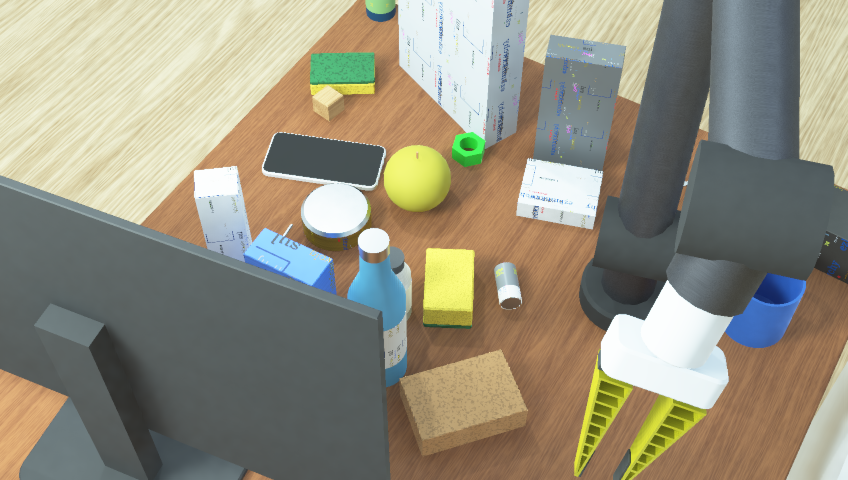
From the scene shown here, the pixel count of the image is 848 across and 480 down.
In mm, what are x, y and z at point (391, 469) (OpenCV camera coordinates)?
(-34, 242, 1172)

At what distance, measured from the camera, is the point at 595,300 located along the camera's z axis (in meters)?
1.26

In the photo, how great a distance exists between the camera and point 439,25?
4.539ft

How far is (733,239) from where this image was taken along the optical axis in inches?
28.59

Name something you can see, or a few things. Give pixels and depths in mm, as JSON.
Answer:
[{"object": "box", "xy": [578, 101], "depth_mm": 1326}]

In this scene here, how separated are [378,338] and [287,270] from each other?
1.189 feet

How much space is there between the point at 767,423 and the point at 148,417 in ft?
2.15

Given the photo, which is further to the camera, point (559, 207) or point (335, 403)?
point (559, 207)

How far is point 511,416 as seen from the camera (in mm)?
1173

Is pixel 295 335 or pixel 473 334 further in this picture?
pixel 473 334

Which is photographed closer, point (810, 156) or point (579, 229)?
point (579, 229)

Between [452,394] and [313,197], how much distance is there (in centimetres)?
31.9

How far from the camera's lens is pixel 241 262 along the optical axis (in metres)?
0.79

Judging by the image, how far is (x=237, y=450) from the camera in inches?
41.44

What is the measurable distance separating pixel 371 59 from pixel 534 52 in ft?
3.55

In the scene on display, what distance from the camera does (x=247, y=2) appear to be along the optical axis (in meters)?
2.63

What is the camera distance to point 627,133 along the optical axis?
146.4cm

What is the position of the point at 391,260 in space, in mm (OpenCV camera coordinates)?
(-35, 22, 1208)
